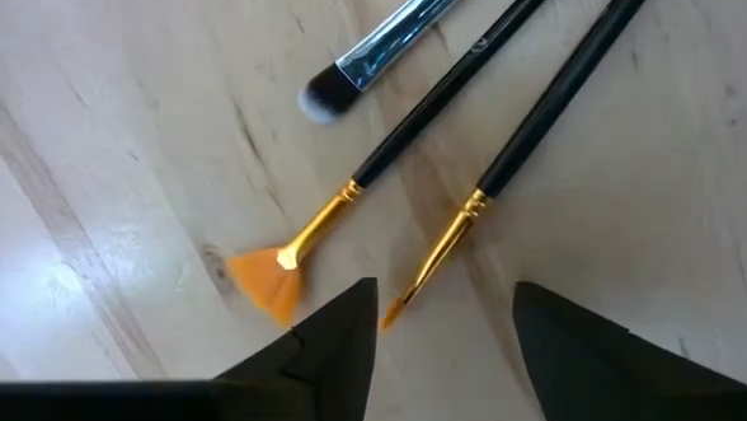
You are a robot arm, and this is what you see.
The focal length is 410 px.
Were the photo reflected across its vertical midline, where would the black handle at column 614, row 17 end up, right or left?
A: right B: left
B
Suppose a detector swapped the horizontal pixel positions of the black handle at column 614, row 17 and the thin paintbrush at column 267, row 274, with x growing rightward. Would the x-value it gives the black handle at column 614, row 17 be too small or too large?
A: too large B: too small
B
